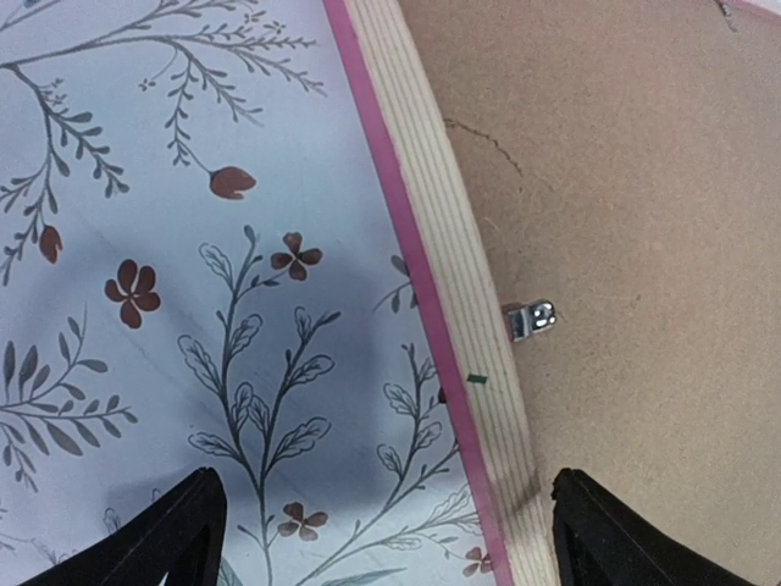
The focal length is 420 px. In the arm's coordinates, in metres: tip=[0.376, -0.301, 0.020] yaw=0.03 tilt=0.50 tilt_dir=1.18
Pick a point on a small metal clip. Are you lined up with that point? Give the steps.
Small metal clip: at (532, 318)
Where the gripper would land: (375, 471)
Offset right in the image ~ 0.039 m
Offset up in the image ~ 0.044 m
Image right, in the arm's axes = (cos(yaw), sin(yaw)) = (cos(0.03), sin(0.03)) = (1.000, 0.030)
Image up, in the arm's axes = (-sin(yaw), cos(yaw)) = (-0.030, 1.000)
Move = offset right * image right + offset up * image up = 0.039 * (1.000, 0.030) + 0.044 * (-0.030, 1.000) = (0.038, 0.045) m
Goal = tip + move = (0.376, -0.301) + (0.038, 0.045) = (0.414, -0.256) m
Distance to move = sqrt(0.038**2 + 0.045**2) = 0.059 m
Lined up (within 0.02 m)? 0.059 >= 0.02, so no
